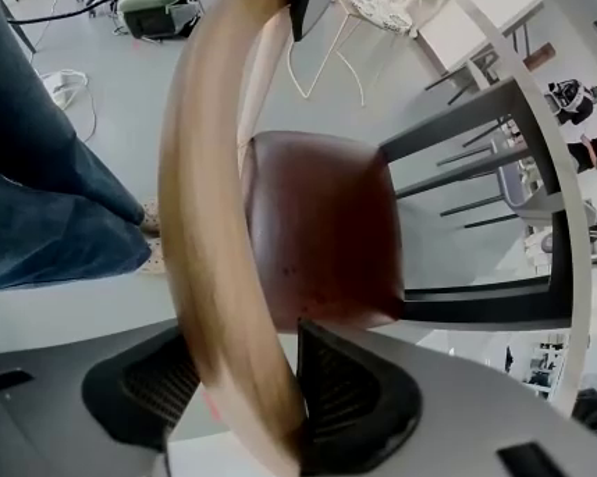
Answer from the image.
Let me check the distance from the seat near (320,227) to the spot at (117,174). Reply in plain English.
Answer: Roughly 72.8 cm in a straight line.
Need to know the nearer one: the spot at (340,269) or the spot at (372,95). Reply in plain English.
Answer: The spot at (340,269) sits closer.
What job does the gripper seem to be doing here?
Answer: It seems to be gripping a curved wooden part of a chair, perhaps to move the chair.
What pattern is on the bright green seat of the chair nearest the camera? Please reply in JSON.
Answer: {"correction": "The seat of the nearest chair is not bright green; it is dark reddish-brown.", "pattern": "none obvious"}
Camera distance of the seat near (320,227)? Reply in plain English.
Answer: It's about 35.7 cm away.
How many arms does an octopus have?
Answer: Eight arms
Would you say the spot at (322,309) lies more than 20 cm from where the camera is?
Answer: yes
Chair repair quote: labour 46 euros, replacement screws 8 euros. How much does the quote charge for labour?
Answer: The quote charges 46 euros for labour.
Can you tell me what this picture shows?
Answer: A wide-angle view past two black gripper fingers shows a curved piece of wood, a chair with a dark reddish-brown seat, a person's legs in blue jeans, and a pale room with other furniture.
